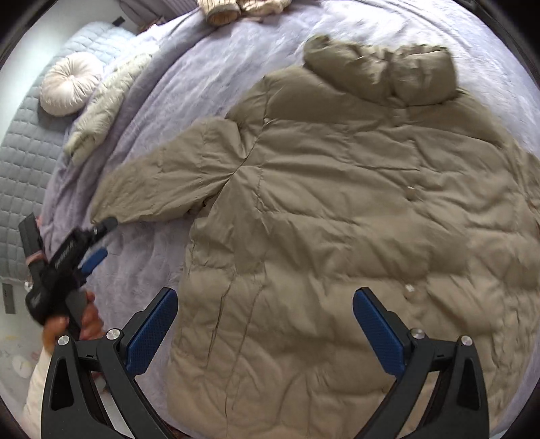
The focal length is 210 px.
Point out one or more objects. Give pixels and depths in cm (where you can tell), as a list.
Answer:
- grey quilted headboard [20, 162]
- purple bed cover [209, 54]: 40.6 cm
- khaki puffer jacket [337, 220]: 21.6 cm
- round pillow [69, 84]
- cream jacket [104, 104]

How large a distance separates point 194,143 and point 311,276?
0.893 ft

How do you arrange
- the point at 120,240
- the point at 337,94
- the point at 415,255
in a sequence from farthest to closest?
the point at 120,240 → the point at 337,94 → the point at 415,255

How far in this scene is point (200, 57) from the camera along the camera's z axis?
1.375 feet

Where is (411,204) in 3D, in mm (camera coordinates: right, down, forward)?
(162, -28, 191)

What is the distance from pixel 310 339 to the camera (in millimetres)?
197

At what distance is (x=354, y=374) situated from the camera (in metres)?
0.167

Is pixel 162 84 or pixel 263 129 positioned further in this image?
pixel 162 84

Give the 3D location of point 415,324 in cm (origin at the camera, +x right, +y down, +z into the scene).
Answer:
(15.5, 9.9, 15.9)

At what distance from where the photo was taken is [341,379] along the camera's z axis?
170 mm

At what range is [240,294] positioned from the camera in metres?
0.241

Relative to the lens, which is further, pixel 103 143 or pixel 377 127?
pixel 103 143

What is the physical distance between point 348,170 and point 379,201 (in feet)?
0.174

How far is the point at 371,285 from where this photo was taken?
18.8 cm

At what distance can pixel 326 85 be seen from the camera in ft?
0.805

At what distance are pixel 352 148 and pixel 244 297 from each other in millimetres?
226

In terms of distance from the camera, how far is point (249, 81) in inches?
12.82

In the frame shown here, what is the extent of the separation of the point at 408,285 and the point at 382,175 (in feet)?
0.414
